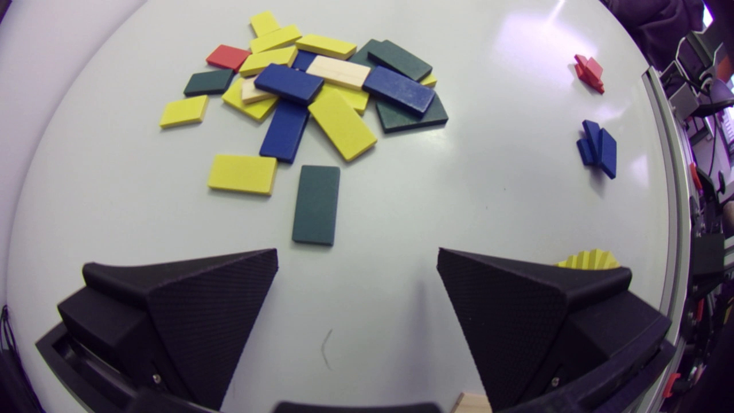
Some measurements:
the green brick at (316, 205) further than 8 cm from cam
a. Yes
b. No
a. Yes
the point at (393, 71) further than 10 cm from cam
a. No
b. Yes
b. Yes
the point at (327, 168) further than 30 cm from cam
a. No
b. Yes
a. No
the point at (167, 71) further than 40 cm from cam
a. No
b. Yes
a. No
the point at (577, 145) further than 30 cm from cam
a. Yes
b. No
b. No
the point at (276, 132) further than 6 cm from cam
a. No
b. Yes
b. Yes
